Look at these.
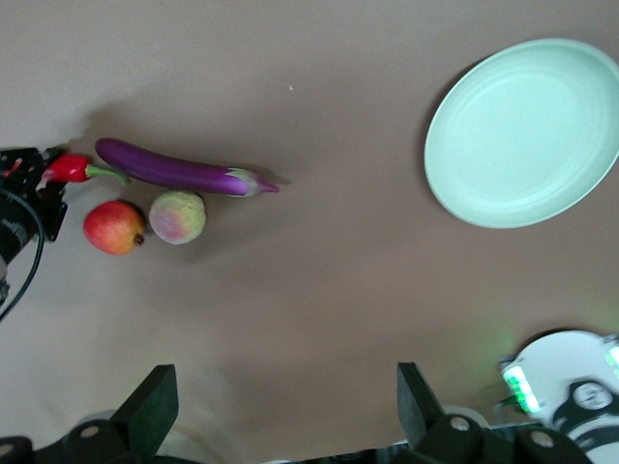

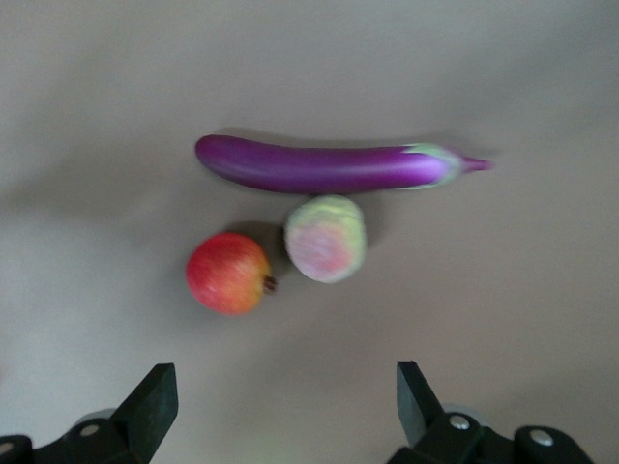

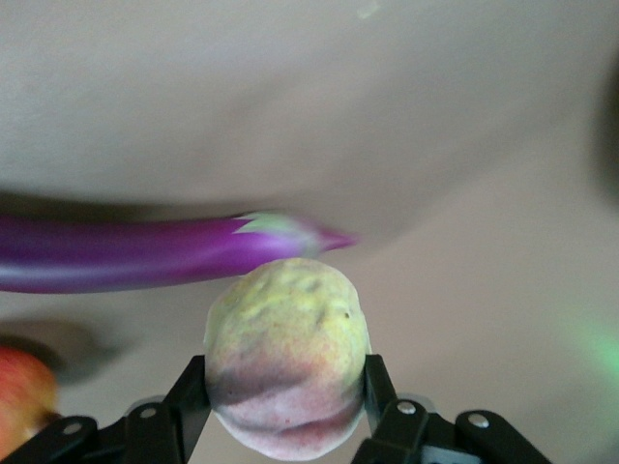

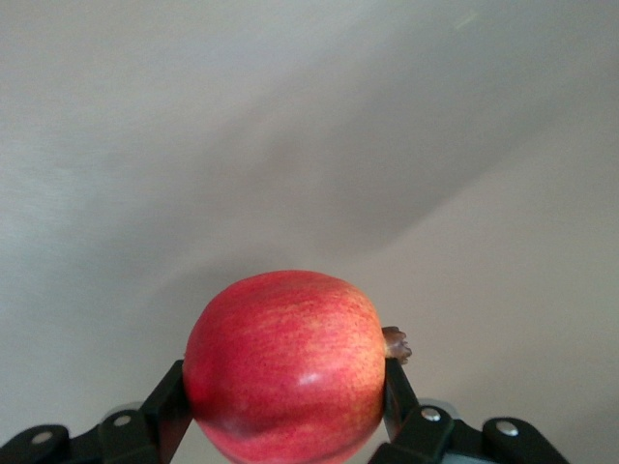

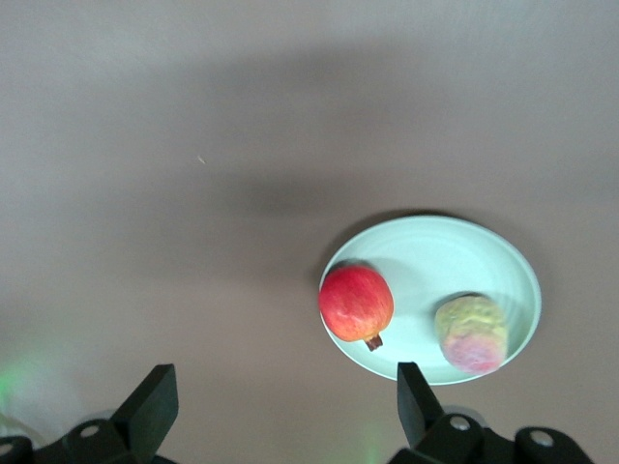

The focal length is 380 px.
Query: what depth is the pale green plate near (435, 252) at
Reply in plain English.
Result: The pale green plate near (435, 252) sits about 37.8 cm away.
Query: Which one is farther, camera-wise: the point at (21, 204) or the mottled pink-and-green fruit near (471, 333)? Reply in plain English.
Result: My answer is the point at (21, 204).
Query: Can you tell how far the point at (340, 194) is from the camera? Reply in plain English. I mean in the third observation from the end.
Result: Close to 24.3 cm.
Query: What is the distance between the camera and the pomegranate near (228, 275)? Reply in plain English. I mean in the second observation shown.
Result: It's about 33.5 cm away.
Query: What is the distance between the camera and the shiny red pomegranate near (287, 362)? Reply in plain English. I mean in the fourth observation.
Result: I'd say 11.5 cm.
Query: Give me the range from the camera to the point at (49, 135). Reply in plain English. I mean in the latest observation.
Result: About 41.6 cm.
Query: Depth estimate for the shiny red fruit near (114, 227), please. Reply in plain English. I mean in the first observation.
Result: Depth: 51.5 cm.
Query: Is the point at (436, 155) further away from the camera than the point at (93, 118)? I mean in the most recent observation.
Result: No.
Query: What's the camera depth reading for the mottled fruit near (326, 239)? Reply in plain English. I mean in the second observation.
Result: 31.0 cm.
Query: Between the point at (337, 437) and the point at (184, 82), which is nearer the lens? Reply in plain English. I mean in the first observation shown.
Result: I'd say the point at (184, 82).
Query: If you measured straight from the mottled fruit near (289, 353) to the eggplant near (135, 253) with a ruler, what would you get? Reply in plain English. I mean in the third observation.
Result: 12.0 cm or so.
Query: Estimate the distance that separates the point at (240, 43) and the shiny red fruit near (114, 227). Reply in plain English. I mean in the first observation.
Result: About 29.7 cm.
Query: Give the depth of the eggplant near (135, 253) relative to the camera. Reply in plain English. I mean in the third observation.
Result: It's roughly 20.3 cm from the lens.
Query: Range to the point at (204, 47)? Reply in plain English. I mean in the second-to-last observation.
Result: The depth is 19.5 cm.
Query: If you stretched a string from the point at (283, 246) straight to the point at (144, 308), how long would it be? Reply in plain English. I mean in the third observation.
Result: Around 11.2 cm, point to point.
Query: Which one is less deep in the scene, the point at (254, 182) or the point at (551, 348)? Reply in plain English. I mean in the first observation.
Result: Pretty sure it's the point at (254, 182).
